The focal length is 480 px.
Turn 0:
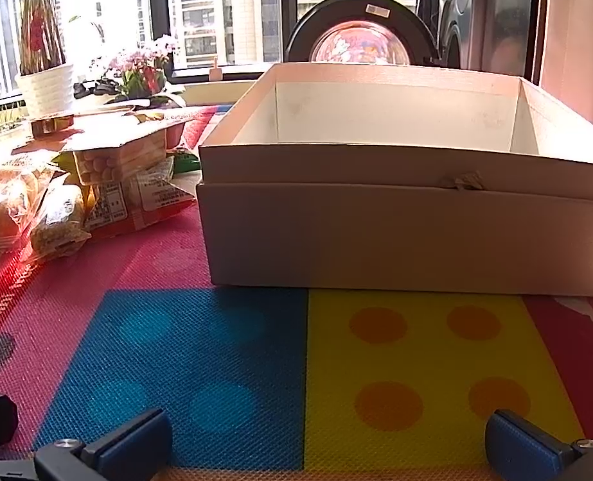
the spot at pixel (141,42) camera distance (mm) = 2145
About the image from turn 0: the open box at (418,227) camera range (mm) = 190
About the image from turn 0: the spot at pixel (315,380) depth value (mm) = 168
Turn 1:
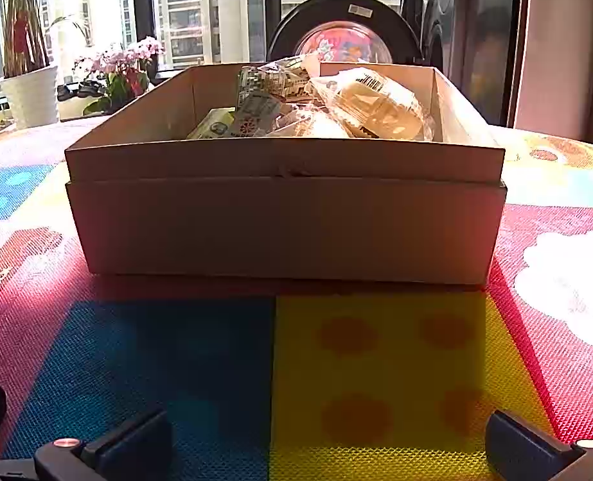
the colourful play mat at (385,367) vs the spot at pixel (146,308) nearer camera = colourful play mat at (385,367)
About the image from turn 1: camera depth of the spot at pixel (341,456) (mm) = 142
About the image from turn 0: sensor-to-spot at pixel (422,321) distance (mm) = 192
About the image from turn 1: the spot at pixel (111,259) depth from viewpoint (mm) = 228
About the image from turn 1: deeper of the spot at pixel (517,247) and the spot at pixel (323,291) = spot at pixel (517,247)
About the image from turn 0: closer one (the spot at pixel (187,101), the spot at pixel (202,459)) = spot at pixel (202,459)
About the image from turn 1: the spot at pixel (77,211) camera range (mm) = 217
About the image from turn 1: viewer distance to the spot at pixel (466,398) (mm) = 160
